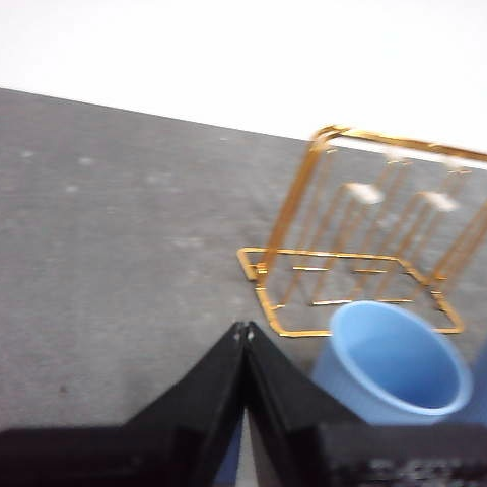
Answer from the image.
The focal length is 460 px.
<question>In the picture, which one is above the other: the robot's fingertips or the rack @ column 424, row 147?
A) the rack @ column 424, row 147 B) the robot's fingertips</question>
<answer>A)</answer>
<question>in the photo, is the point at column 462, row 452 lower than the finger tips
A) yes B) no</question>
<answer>A)</answer>
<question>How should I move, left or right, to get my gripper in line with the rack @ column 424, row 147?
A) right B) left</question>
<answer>A)</answer>
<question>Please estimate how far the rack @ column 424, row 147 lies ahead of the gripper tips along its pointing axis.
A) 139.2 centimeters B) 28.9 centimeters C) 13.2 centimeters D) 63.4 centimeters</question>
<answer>B)</answer>
